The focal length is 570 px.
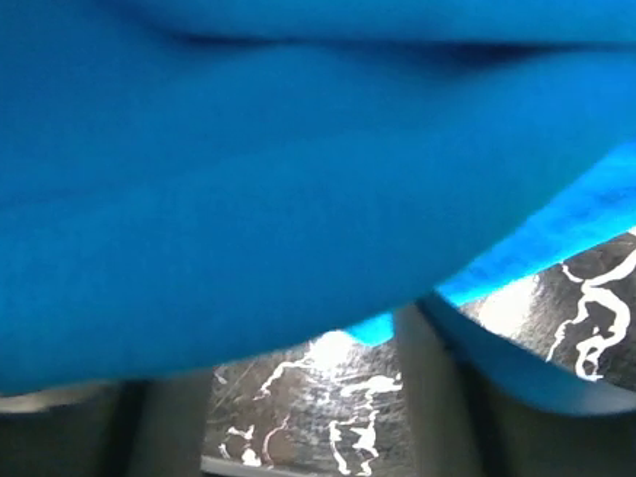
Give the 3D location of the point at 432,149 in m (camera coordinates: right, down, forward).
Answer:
(0.015, -0.012, 0.076)

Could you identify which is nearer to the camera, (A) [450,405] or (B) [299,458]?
(A) [450,405]

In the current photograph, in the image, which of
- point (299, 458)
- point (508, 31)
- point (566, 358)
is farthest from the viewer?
point (299, 458)

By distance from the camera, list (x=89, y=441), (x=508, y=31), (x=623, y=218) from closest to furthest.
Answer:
(x=89, y=441), (x=508, y=31), (x=623, y=218)

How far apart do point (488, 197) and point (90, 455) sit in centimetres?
5.8

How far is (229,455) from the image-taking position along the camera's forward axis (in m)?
0.26

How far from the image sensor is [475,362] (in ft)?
0.28

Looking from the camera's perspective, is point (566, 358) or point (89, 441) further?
point (566, 358)

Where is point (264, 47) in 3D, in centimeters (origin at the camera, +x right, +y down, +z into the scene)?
(-0.8, -2.9, 8.3)

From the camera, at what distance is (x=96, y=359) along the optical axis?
69 mm

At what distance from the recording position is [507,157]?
0.08m

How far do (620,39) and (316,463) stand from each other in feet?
0.71

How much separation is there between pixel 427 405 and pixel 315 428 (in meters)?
0.14

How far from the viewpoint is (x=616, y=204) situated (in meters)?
0.13

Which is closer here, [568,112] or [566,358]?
[568,112]

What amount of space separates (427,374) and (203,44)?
0.07 m

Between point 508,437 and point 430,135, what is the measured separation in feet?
0.13

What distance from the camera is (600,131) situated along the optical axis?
0.282ft

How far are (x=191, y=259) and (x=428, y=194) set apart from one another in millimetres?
32

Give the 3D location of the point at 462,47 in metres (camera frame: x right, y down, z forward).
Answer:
(0.022, -0.030, 0.087)

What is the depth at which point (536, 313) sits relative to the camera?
174 millimetres

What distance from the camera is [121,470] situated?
0.233 feet

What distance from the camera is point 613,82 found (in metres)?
0.08
